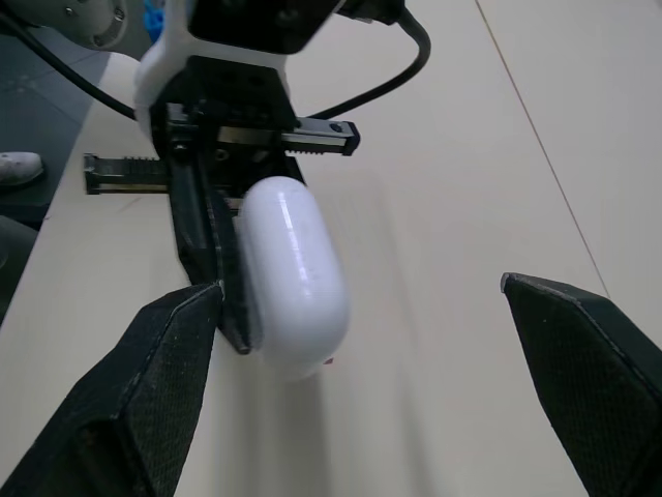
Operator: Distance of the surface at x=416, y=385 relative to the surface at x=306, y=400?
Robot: About 7 cm, straight-line.
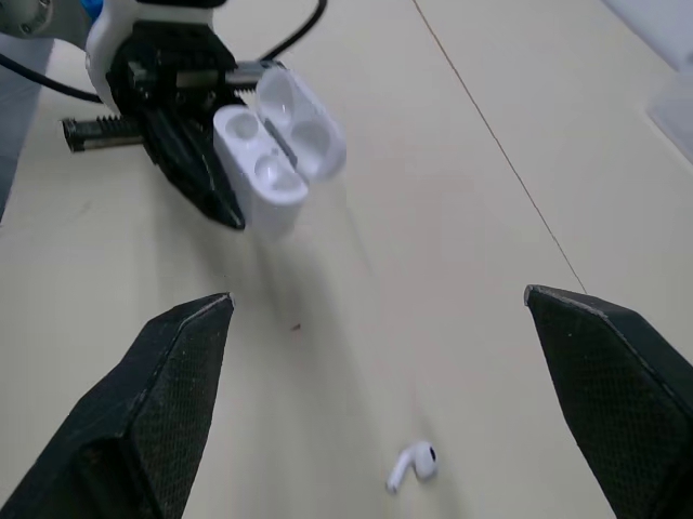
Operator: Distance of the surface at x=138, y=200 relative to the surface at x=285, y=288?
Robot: About 11 cm, straight-line.
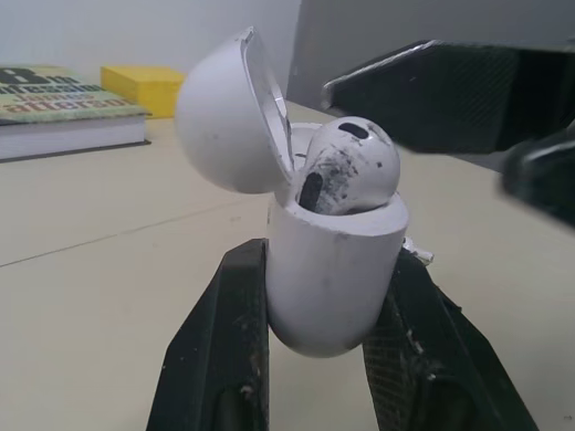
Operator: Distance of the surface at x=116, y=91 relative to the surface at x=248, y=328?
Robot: About 55 cm, straight-line.
